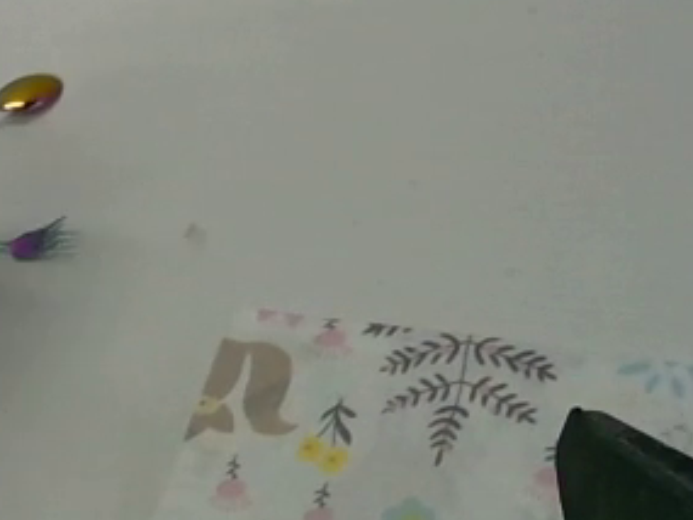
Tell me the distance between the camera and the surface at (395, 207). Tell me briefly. Around 54.1cm.
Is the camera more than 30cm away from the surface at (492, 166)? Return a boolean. true
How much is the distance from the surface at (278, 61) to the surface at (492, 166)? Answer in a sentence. That's roughly 18.5cm.
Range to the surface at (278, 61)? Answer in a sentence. The surface at (278, 61) sits about 64.2cm away.
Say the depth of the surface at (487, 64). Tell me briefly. About 57.2cm from the camera.
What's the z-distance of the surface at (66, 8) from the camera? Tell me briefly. Somewhere near 77.4cm.
